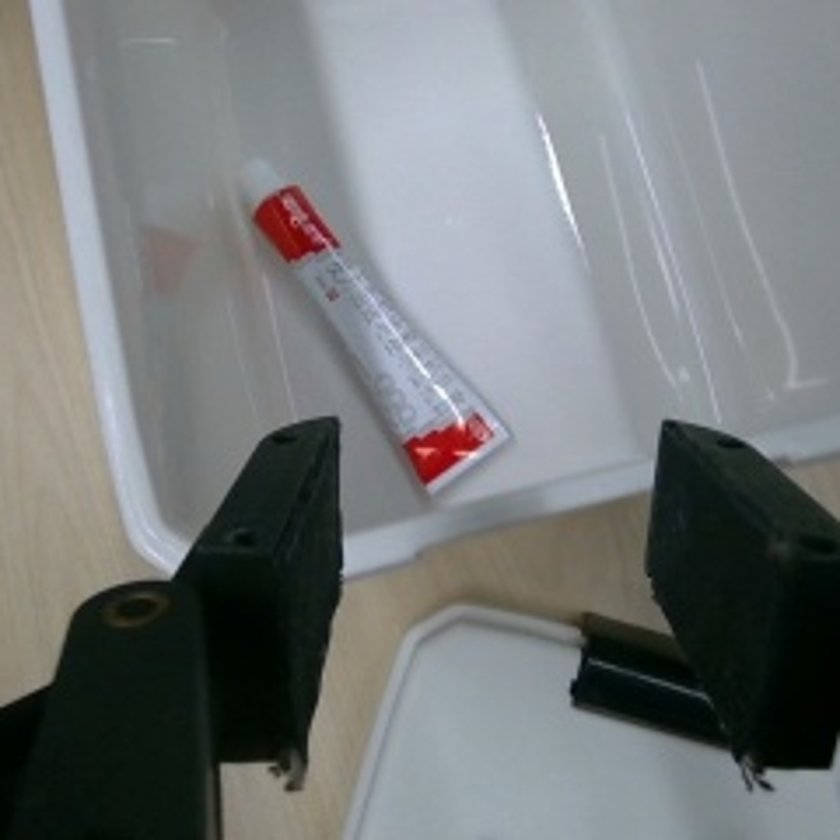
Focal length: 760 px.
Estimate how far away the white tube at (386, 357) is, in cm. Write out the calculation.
Physical size ≈ 13.9 cm
Edge pixels: (246, 175), (468, 463)
Apparent size = sqrt((468 - 246)^2 + (463 - 175)^2) = 364 px
Depth = focal length * physical size / apparent size = 760 * 13.9 / 364 = 29.0 cm
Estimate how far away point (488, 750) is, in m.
0.233
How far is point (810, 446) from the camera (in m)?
0.142
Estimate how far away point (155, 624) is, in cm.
6.5
